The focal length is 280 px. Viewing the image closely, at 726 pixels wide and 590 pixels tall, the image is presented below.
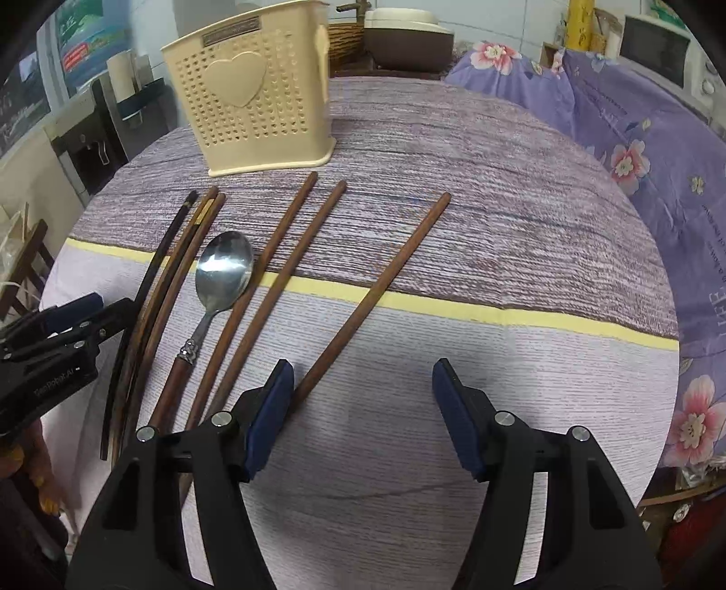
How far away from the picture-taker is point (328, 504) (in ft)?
0.305

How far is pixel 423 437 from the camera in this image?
0.108 meters

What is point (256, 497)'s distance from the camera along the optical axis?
94mm

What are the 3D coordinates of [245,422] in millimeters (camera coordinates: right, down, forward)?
(-37, 40, 75)

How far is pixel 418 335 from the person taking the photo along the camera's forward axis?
138 mm

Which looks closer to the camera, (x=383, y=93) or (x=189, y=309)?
(x=189, y=309)

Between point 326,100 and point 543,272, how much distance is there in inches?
8.77

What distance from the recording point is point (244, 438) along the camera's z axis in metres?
0.068

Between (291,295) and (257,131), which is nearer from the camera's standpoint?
(291,295)

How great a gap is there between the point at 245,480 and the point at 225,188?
0.802 ft

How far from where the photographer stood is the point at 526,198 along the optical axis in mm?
202

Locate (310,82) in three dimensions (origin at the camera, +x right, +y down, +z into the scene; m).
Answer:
(-0.041, -0.164, 0.170)

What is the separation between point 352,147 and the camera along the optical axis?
0.255 m

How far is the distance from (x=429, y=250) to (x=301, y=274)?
81 millimetres

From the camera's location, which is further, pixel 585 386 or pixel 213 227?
pixel 213 227

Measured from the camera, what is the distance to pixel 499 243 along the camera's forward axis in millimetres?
173

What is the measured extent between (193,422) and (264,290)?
0.086 m
